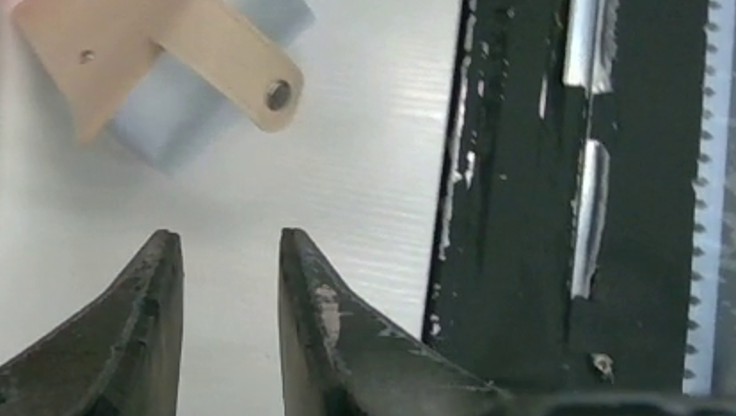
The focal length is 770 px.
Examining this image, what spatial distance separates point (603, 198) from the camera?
1.226 feet

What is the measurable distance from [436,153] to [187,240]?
121 millimetres

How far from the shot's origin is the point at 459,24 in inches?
14.75

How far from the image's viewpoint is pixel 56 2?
322 mm

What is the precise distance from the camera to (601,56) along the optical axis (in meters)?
0.381

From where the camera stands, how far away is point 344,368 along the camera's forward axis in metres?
0.086

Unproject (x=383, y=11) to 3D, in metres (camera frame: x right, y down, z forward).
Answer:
(0.006, -0.094, 0.367)

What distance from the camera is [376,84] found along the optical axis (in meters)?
0.363

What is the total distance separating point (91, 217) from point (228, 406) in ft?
0.340

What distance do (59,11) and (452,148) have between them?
0.189 m

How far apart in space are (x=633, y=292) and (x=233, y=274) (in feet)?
0.591

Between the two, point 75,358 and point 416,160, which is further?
point 416,160

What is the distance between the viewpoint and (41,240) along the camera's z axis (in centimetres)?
33.0

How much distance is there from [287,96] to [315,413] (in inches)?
5.99

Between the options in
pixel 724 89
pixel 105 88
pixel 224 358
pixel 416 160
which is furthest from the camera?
pixel 724 89

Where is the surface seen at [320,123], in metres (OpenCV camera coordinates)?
(-0.023, -0.039, 0.357)

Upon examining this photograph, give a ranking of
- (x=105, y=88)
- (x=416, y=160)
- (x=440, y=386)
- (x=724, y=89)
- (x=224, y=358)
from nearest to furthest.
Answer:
(x=440, y=386) → (x=105, y=88) → (x=224, y=358) → (x=416, y=160) → (x=724, y=89)

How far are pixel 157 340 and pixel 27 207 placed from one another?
0.854 feet

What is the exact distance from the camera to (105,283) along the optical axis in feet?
1.095

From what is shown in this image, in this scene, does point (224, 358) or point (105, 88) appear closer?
point (105, 88)

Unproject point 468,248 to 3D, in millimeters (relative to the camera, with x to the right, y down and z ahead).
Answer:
(44, 18, 363)

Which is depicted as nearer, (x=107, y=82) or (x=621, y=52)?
(x=107, y=82)

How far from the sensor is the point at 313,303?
0.108 metres
